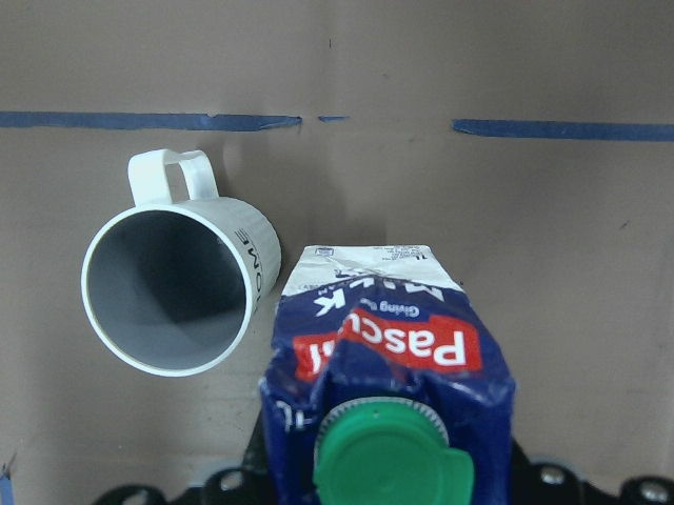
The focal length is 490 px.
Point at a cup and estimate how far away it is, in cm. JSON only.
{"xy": [179, 273], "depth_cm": 30.7}
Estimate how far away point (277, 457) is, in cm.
11.2
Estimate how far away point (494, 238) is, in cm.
30.7
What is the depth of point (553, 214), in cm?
30.2
